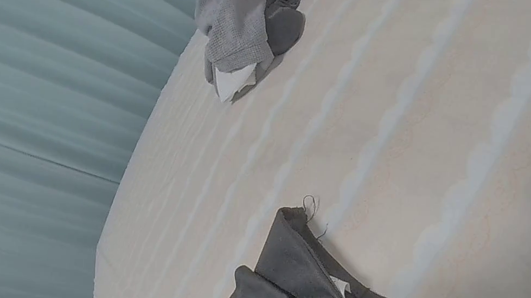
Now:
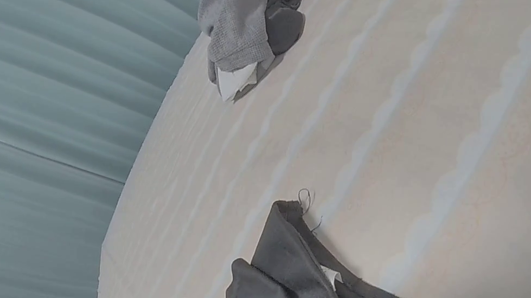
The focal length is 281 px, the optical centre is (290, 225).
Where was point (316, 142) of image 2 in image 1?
[320, 147]
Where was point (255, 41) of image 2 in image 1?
[254, 41]
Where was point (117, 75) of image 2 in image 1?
[111, 74]
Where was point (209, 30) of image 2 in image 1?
[206, 29]
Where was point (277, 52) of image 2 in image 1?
[277, 53]
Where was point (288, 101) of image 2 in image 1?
[289, 104]
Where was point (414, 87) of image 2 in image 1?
[422, 93]
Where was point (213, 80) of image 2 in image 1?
[211, 80]
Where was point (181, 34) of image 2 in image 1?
[177, 33]
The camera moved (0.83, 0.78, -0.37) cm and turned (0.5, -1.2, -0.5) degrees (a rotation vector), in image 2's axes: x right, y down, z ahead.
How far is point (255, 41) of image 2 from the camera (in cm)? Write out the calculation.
Match in image 1: (254, 41)
Lens distortion: too large to triangulate
Depth by eye ≈ 31.2 cm
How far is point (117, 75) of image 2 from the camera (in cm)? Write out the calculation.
Match in image 1: (111, 74)
Lens distortion: too large to triangulate
Depth by eye ≈ 119.0 cm
